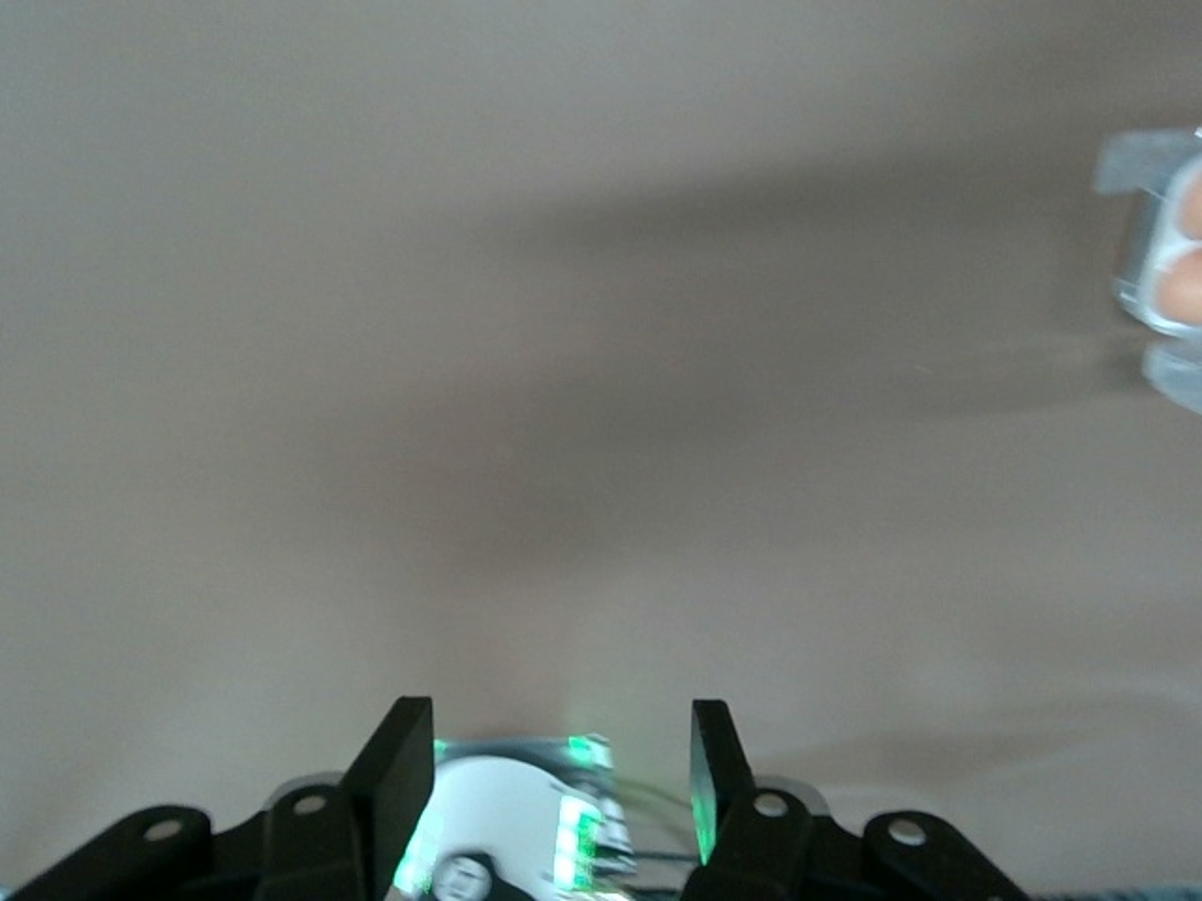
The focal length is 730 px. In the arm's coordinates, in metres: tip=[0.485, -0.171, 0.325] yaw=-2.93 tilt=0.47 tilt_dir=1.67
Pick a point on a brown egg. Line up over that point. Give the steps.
Brown egg: pixel (1171, 291)
Going straight down, the gripper lands at: (616, 275)
Gap right in the image ≈ 0.307 m
Gap up in the image ≈ 0.002 m
Image right, in the arm's axes = (cos(yaw), sin(yaw)) = (cos(-2.93), sin(-2.93)) = (-0.978, -0.210)
Image up, in the arm's axes = (-sin(yaw), cos(yaw)) = (0.210, -0.978)
Move = gap right × image right + gap up × image up = 0.307 × (-0.978, -0.210) + 0.002 × (0.210, -0.978) = (-0.300, -0.066) m
Target = tip + move = (0.485, -0.171) + (-0.300, -0.066) = (0.185, -0.237) m
Length of the move = √((-0.300)² + (-0.066)²) = 0.307 m
Lined up before moving (within 0.02 m)? 0.307 ≥ 0.02, so no
